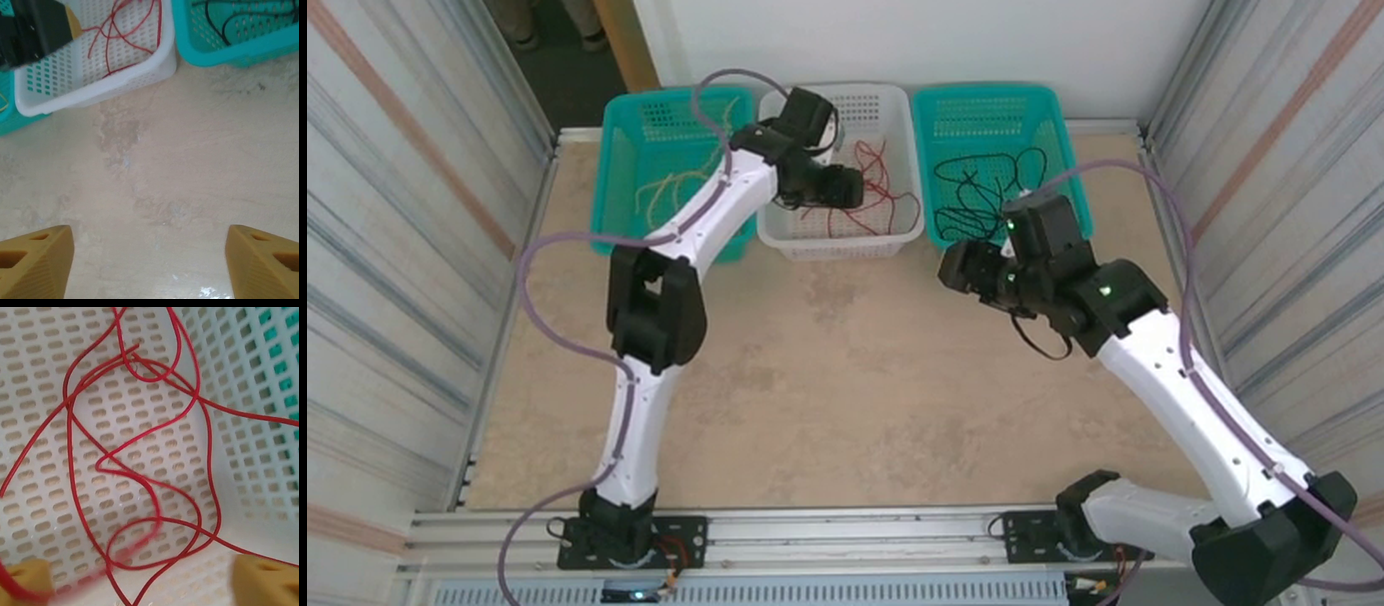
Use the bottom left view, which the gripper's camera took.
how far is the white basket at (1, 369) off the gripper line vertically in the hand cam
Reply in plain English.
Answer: Aligning the fingers with the white basket at (1, 369), as seen in the wrist camera, takes a vertical move of 5.4 centimeters up.
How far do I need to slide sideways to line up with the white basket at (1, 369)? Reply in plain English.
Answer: The side-to-side move that centers the gripper on the white basket at (1, 369) is 9.6 centimeters to the left.
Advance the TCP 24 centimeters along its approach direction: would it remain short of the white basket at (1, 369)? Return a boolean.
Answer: False
